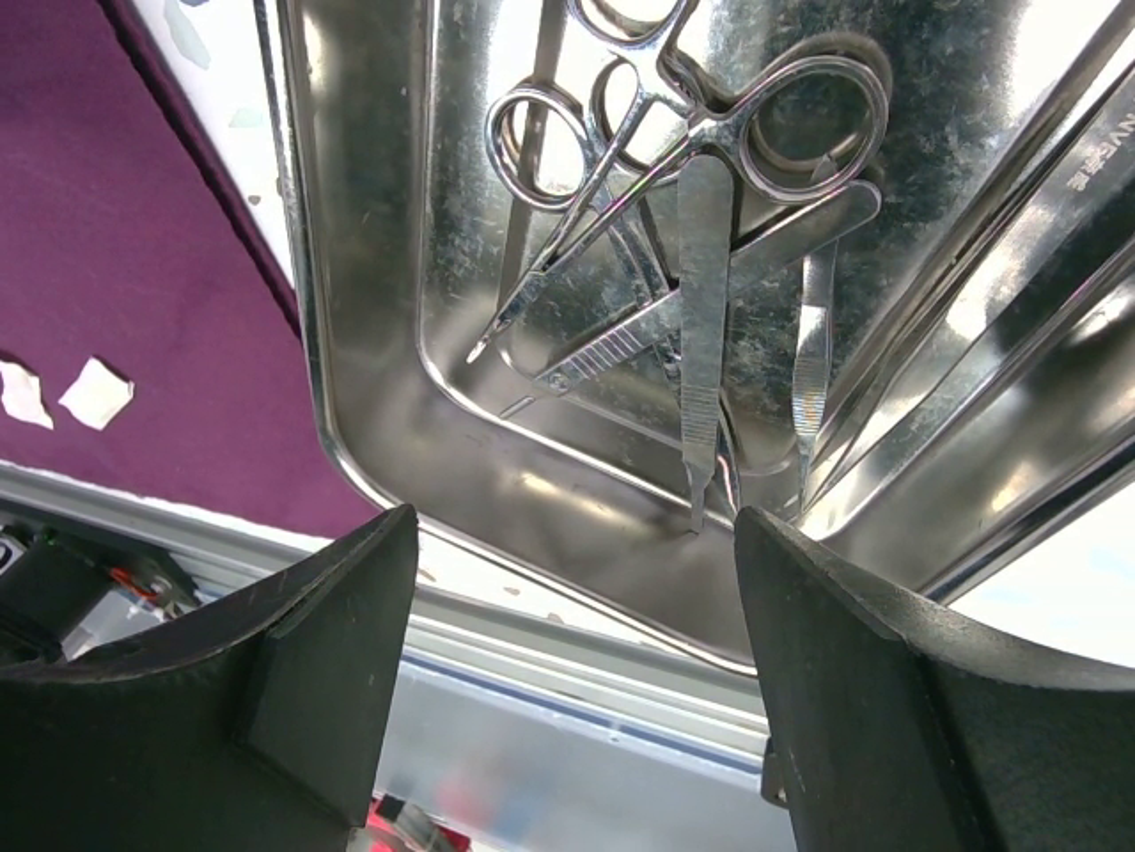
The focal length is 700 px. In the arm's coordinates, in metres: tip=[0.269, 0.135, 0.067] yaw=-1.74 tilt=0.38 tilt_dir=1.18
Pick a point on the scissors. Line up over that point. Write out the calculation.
Scissors: at (727, 132)
Where the gripper would land: (653, 363)
Error right in the image ≈ 0.011 m
Error up in the image ≈ 0.065 m
Image right, in the arm's axes = (cos(yaw), sin(yaw)) = (cos(-1.74), sin(-1.74)) = (-0.168, -0.986)
Image up, in the arm's axes = (-sin(yaw), cos(yaw)) = (0.986, -0.168)
Move = error right * image right + error up * image up = 0.011 * (-0.168, -0.986) + 0.065 * (0.986, -0.168) = (0.062, -0.022) m
Target = tip + move = (0.269, 0.135) + (0.062, -0.022) = (0.331, 0.113) m
Distance to move = sqrt(0.062^2 + (-0.022)^2) = 0.066 m
Lined up already (within 0.02 m)? 0.066 >= 0.02, so no
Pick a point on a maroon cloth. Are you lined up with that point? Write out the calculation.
Maroon cloth: at (128, 267)
Where the gripper would land: (653, 363)
Error right in the image ≈ -0.196 m
Error up in the image ≈ -0.015 m (as if seen from straight overhead; perspective puts the point's pixel above the landing spot)
Image right, in the arm's axes = (cos(yaw), sin(yaw)) = (cos(-1.74), sin(-1.74)) = (-0.168, -0.986)
Image up, in the arm's axes = (-sin(yaw), cos(yaw)) = (0.986, -0.168)
Move = error right * image right + error up * image up = -0.196 * (-0.168, -0.986) + (-0.015) * (0.986, -0.168) = (0.018, 0.196) m
Target = tip + move = (0.269, 0.135) + (0.018, 0.196) = (0.287, 0.331) m
Distance to move = sqrt(0.018^2 + 0.196^2) = 0.197 m
Lined up (within 0.02 m)? 0.197 >= 0.02, so no
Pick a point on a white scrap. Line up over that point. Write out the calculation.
White scrap: at (100, 394)
Where the gripper would land: (653, 363)
Error right in the image ≈ -0.272 m
Error up in the image ≈ -0.103 m
Image right, in the arm's axes = (cos(yaw), sin(yaw)) = (cos(-1.74), sin(-1.74)) = (-0.168, -0.986)
Image up, in the arm's axes = (-sin(yaw), cos(yaw)) = (0.986, -0.168)
Move = error right * image right + error up * image up = -0.272 * (-0.168, -0.986) + (-0.103) * (0.986, -0.168) = (-0.056, 0.285) m
Target = tip + move = (0.269, 0.135) + (-0.056, 0.285) = (0.213, 0.420) m
Distance to move = sqrt((-0.056)^2 + 0.285^2) = 0.290 m
Lined up already (within 0.02 m)? 0.290 >= 0.02, so no
